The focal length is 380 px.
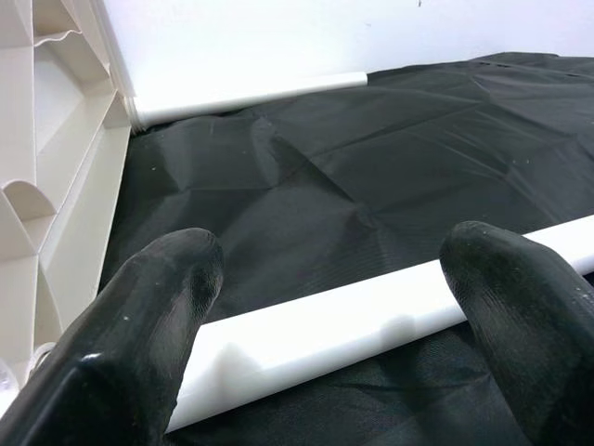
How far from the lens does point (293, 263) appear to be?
288 millimetres

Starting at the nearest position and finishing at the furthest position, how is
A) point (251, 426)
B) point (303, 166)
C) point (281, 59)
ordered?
1. point (251, 426)
2. point (303, 166)
3. point (281, 59)

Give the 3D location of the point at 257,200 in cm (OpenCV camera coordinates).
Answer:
(-4.2, -2.1, 37.3)

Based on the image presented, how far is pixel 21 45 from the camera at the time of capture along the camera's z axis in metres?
0.212

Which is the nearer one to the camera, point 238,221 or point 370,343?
point 370,343

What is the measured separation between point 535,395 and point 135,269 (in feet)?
0.247

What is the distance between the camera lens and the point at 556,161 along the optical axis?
406 mm

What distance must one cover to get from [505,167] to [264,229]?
0.266m

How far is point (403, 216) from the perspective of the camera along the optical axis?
0.338 meters

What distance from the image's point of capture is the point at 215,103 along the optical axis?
24.04 inches

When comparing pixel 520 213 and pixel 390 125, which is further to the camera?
pixel 390 125

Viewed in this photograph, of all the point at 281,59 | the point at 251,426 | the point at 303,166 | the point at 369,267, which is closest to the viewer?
the point at 251,426

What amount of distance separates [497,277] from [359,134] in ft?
1.425

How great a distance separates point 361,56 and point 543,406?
68.5cm

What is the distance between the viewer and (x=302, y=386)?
191 mm

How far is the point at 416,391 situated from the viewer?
186 mm

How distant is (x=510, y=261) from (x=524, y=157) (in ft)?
1.332

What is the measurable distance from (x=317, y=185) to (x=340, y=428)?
25.8 centimetres

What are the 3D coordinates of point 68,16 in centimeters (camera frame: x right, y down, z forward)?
(-21.3, -18.8, 34.3)

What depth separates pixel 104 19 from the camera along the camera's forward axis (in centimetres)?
52.1

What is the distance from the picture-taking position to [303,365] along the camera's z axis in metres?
0.174

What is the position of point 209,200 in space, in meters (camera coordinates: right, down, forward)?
(-0.090, -0.021, 0.374)

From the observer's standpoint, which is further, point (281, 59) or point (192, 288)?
point (281, 59)
